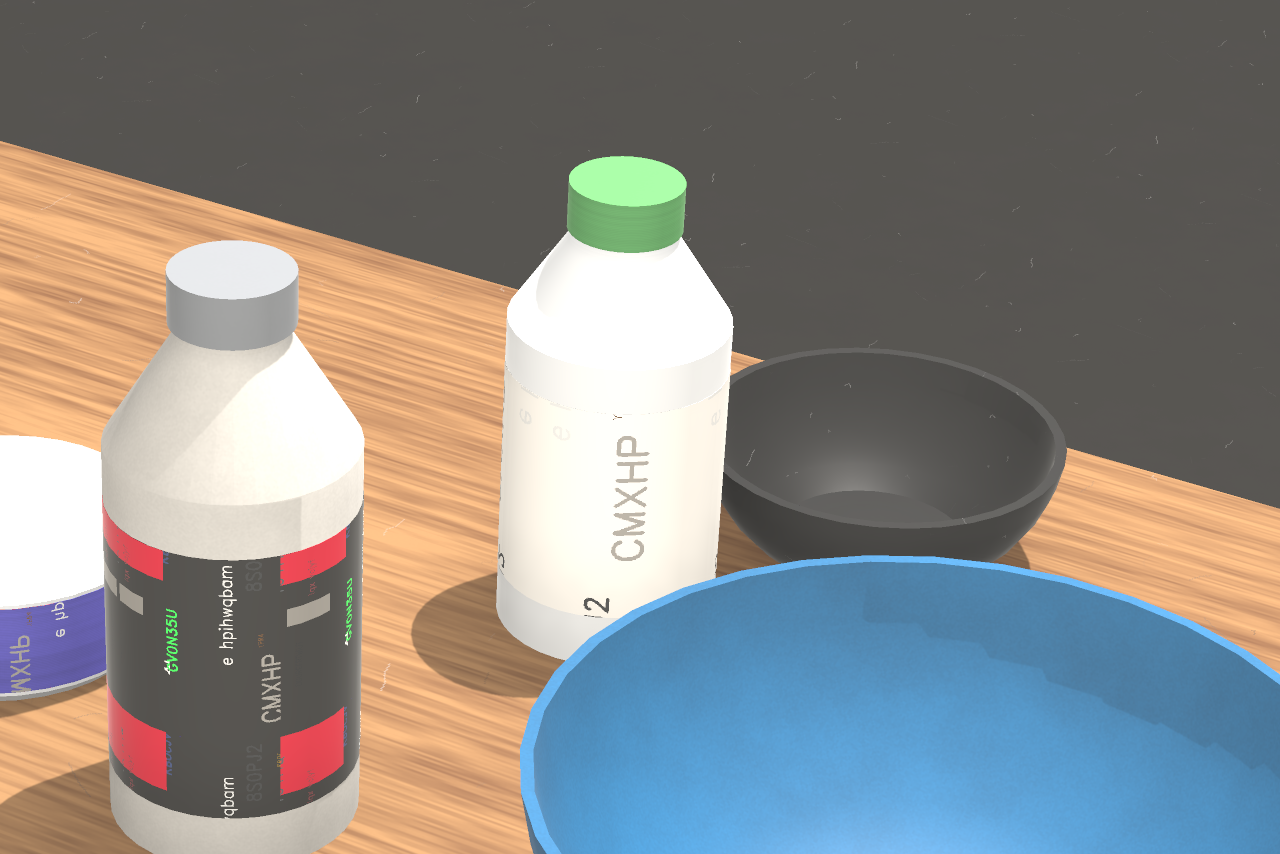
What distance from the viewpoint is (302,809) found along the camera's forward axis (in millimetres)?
842

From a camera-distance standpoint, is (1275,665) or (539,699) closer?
(539,699)

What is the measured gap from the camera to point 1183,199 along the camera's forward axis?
2.724m

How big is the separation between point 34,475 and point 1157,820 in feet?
1.018

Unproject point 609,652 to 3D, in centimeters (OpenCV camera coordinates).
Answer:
(-0.7, 5.2, 81.7)

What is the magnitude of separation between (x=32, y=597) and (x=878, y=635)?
213 millimetres

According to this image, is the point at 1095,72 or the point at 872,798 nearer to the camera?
the point at 872,798

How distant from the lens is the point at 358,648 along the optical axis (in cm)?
84.3

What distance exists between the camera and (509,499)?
0.925m

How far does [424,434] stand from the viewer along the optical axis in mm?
1034

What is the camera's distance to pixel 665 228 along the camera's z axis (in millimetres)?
888

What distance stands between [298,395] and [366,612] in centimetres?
15.5

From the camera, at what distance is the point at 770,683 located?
0.851 meters

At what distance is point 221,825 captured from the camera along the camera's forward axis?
2.745 feet

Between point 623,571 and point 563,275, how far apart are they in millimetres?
80

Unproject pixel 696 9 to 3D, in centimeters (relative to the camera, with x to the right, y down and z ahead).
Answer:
(4.8, -35.8, 301.2)

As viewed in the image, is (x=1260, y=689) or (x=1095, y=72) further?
(x=1095, y=72)
